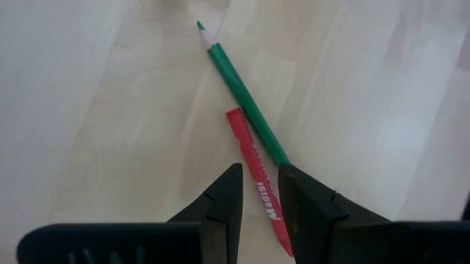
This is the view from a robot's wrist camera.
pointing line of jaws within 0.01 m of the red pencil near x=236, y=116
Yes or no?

no

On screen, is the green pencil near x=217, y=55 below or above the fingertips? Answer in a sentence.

The green pencil near x=217, y=55 appears above the fingertips in the shot.

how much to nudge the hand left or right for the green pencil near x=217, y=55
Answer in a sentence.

The lateral move that lines the hand up with the green pencil near x=217, y=55 is 2.0 cm to the left.

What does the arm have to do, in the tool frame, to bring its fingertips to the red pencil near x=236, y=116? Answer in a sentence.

The hand-frame displacement from the fingertips to the red pencil near x=236, y=116 is 1.1 cm to the left, 2.1 cm up and 2.5 cm forward.

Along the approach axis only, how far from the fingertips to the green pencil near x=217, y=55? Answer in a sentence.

Along the tool axis, the green pencil near x=217, y=55 sits beyond the tool tip by 3.3 cm.

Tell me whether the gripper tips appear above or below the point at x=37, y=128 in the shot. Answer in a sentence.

In the shot, the gripper tips are below the point at x=37, y=128.

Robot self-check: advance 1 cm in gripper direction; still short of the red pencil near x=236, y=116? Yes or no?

yes

